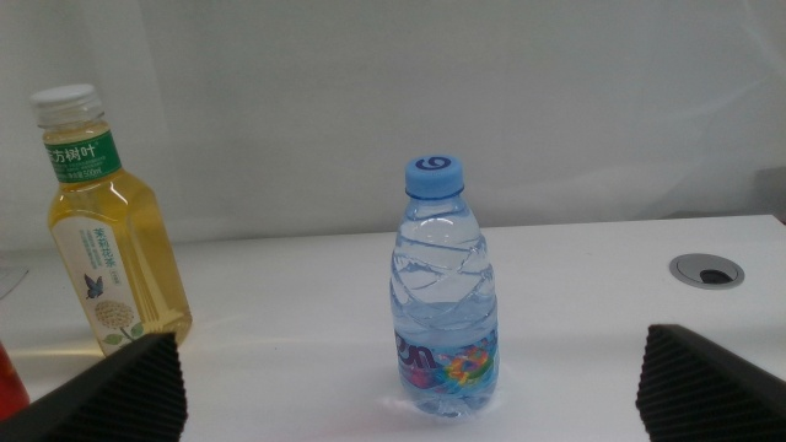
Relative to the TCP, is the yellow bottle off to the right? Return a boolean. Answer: False
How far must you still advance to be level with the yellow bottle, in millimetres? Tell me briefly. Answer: 250 millimetres or so.
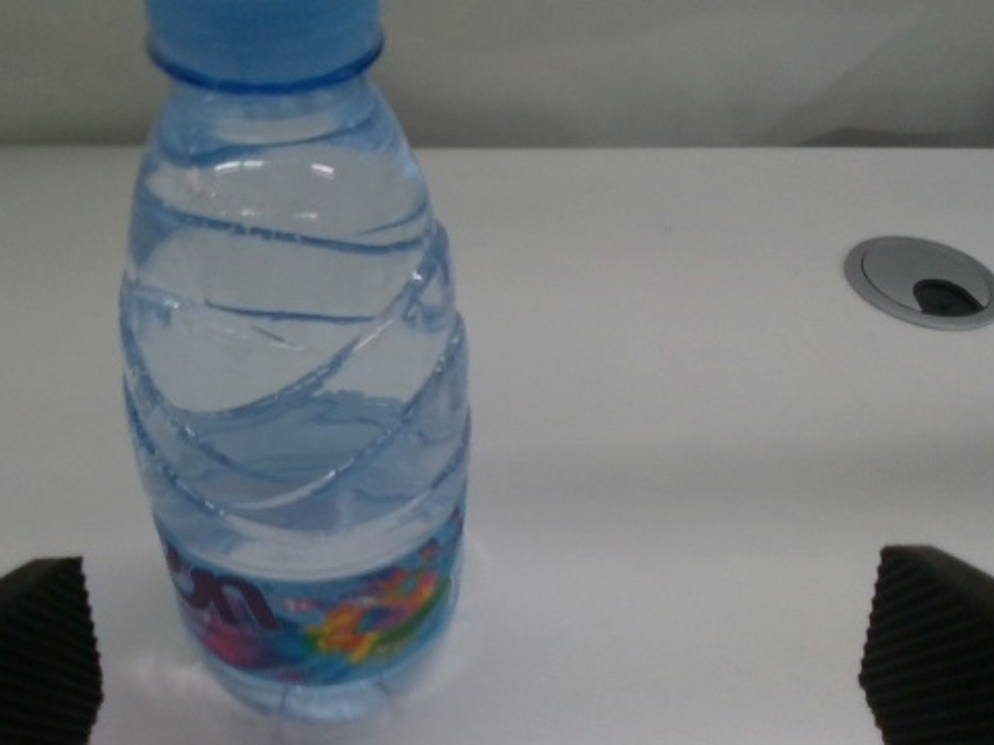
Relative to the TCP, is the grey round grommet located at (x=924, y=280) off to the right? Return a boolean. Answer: True
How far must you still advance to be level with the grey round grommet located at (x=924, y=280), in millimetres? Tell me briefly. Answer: 249 millimetres or so.
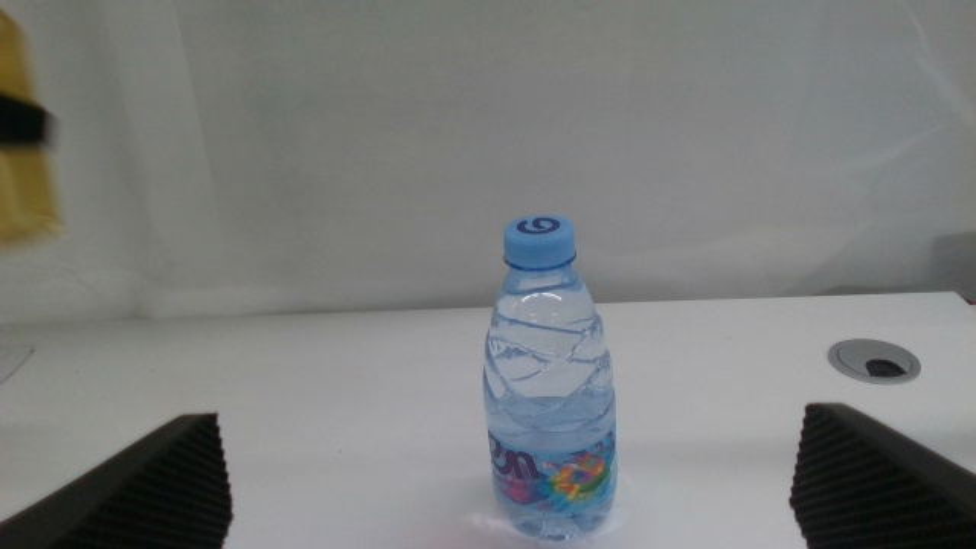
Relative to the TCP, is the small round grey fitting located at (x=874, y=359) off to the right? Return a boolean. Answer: True
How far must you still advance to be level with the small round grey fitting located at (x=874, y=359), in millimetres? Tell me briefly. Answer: 335 millimetres or so.
